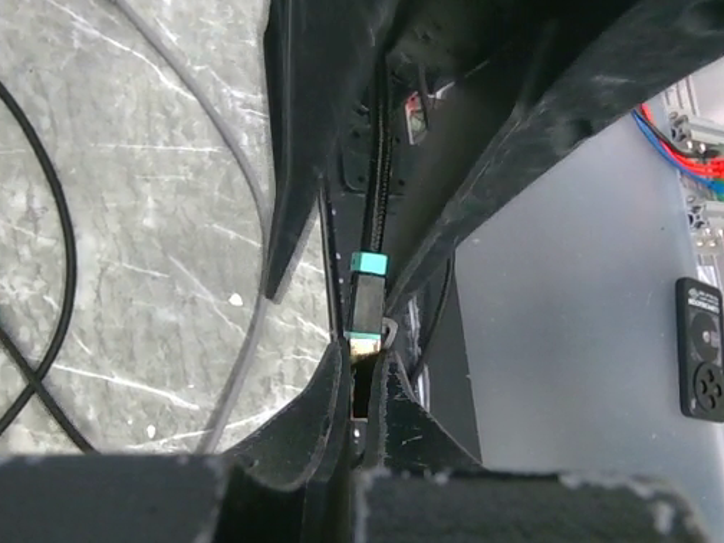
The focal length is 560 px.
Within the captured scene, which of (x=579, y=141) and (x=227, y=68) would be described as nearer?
(x=579, y=141)

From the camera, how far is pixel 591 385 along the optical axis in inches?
22.04

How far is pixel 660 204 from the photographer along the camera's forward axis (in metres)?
0.68

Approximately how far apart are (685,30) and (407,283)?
84mm

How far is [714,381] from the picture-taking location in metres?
0.64

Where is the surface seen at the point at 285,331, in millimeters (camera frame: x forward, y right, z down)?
(431, -58, 46)

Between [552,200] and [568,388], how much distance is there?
0.652 feet

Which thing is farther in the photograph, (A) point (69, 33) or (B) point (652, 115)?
(B) point (652, 115)

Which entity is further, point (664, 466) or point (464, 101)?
point (664, 466)

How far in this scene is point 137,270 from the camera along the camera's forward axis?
39.4cm

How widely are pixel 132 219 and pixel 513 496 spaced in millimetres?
408

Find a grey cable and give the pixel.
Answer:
(177, 76)

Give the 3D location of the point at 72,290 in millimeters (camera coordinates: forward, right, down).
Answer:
(369, -185, 13)

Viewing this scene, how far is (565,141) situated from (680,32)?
0.03 metres

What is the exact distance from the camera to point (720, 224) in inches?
28.26

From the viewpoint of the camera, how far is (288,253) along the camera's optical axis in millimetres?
142

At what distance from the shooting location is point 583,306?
0.58 metres

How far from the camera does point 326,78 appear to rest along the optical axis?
113 mm
